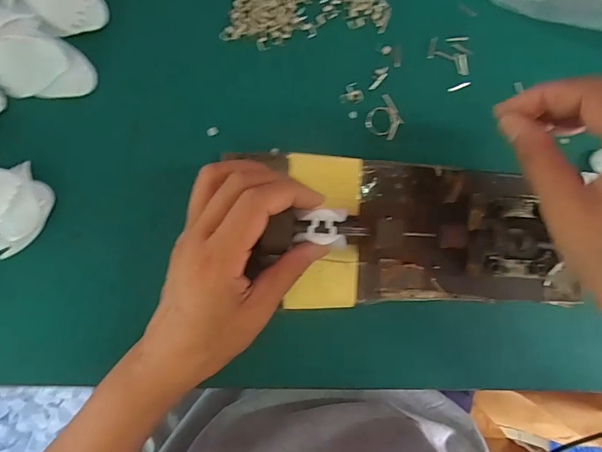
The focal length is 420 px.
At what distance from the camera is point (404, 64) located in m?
0.312

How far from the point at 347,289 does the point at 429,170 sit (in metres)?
0.107

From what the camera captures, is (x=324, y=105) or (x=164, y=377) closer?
(x=164, y=377)

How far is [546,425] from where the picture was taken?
794mm

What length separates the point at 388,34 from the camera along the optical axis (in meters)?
0.310

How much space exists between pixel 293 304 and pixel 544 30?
0.911 ft

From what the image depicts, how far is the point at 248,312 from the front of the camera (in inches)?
9.88

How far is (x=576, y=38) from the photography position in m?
0.304

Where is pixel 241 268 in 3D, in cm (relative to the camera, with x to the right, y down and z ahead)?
(-3.2, 2.4, 23.6)

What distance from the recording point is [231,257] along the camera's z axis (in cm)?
22.9

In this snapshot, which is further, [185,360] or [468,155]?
[468,155]

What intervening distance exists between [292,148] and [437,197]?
4.45 inches

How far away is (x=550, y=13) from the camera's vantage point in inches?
12.25

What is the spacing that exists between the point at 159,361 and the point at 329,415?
0.508ft

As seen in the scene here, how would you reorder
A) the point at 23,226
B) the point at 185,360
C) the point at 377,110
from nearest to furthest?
the point at 185,360 → the point at 23,226 → the point at 377,110

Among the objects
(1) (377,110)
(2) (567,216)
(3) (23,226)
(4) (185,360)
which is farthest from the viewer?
(1) (377,110)

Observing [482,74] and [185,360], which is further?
[482,74]

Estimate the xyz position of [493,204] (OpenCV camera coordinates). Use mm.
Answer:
(134, -15, 287)

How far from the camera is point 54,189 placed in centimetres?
28.4

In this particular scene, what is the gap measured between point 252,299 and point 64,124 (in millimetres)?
174

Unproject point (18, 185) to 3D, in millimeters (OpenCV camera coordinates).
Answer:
(-172, -24, 267)

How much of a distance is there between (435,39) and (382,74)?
0.164ft

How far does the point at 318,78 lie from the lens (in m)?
0.306
